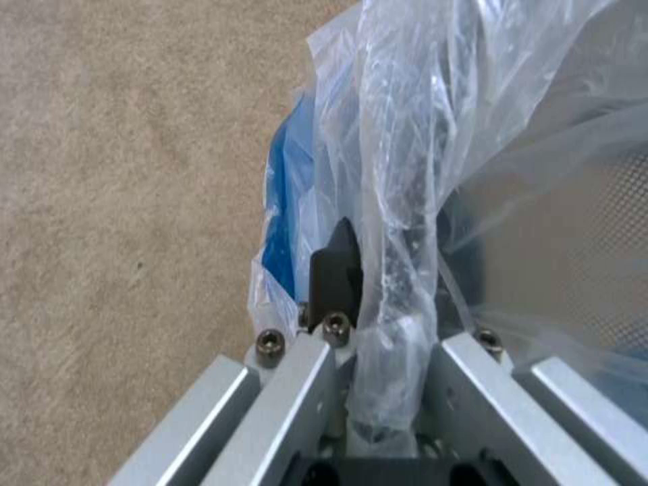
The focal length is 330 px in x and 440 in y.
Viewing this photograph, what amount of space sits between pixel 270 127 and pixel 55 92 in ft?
1.036

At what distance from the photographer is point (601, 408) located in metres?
0.069

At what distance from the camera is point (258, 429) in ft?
0.219

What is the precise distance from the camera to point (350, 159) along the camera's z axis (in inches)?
5.98

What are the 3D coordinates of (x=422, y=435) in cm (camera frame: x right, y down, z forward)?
(3.0, 4.3, 10.0)

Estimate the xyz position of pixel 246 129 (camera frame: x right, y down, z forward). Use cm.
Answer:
(-11.3, -12.6, 47.3)

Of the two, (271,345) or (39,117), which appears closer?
(271,345)

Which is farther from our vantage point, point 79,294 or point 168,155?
point 168,155

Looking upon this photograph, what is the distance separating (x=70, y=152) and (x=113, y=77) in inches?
4.16

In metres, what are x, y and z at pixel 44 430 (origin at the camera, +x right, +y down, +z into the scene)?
(-0.309, 0.153, 0.358)

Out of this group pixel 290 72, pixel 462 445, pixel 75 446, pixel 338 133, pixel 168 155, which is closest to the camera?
pixel 462 445

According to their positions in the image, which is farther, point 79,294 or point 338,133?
point 79,294

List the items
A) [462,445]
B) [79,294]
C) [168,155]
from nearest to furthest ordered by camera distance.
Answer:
[462,445] < [79,294] < [168,155]

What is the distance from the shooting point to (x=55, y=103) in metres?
0.466

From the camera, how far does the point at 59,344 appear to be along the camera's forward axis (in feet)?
1.251

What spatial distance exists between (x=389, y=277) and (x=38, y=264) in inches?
19.15

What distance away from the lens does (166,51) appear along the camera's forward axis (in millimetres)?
501

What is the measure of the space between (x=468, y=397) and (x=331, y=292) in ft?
0.169

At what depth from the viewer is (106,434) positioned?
0.361 m

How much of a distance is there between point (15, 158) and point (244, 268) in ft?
1.103

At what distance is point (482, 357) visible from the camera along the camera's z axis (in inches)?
3.23

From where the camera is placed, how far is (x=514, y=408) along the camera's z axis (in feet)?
0.227

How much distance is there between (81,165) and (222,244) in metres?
0.217
